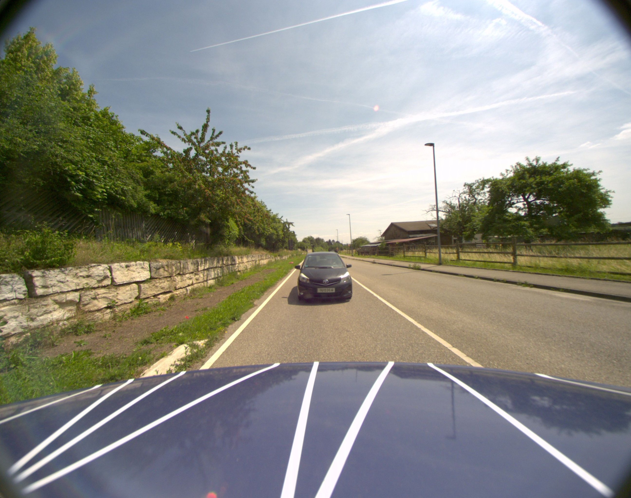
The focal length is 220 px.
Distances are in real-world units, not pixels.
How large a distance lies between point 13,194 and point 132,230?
149 inches

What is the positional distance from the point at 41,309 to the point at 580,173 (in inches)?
1073

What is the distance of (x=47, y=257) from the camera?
13.5ft

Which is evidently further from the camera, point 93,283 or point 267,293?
point 267,293

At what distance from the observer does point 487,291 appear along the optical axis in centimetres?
773

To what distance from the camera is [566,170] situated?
1654 cm

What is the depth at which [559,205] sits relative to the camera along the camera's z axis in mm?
18467

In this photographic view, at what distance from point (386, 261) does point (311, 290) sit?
17.2 metres

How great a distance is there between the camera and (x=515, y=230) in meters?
17.0

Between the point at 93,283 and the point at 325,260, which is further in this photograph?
the point at 325,260

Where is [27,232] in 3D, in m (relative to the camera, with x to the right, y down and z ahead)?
(-6.97, -0.46, 5.35)

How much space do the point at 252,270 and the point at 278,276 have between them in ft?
13.6

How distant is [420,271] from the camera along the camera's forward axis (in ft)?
46.1

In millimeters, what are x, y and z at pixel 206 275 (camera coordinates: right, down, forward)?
(-4874, 1063, 9756)

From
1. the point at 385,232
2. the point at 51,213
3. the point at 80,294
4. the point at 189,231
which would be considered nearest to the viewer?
the point at 80,294

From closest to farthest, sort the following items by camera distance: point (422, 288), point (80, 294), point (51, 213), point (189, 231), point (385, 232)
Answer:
point (80, 294)
point (51, 213)
point (422, 288)
point (189, 231)
point (385, 232)

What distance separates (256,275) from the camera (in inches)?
639

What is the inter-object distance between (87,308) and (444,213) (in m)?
32.9

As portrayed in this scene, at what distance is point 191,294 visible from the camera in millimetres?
8354

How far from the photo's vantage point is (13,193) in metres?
4.58

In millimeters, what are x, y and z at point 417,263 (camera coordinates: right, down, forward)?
(8081, 962, 17819)

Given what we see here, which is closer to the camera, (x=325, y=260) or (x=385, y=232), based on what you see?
(x=325, y=260)

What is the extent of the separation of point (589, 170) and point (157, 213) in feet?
90.9
